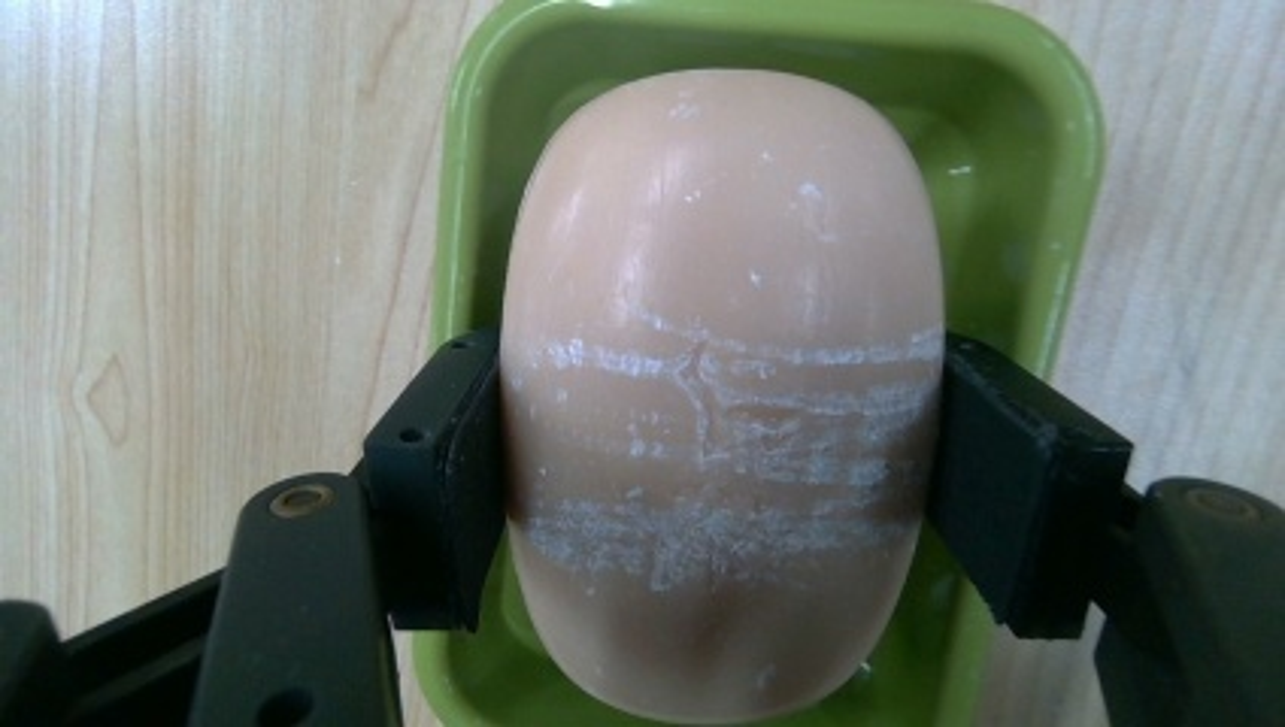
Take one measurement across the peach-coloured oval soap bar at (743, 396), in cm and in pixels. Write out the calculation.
Actual size: about 5.1 cm
Edge pixels: (504, 396), (937, 396)
Apparent size = 937 - 504 = 433 px
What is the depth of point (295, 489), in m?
0.070
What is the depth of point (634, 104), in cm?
7.5
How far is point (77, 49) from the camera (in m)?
0.137
